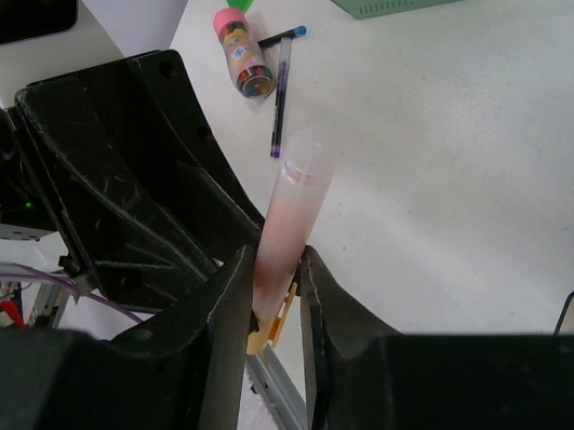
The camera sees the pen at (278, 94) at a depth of 479 mm.
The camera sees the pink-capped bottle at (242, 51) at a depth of 485 mm.
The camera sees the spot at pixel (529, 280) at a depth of 259 mm.
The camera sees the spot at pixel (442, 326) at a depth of 296 mm.
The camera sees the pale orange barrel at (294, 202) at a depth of 116 mm.
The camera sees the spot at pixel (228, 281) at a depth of 106 mm.
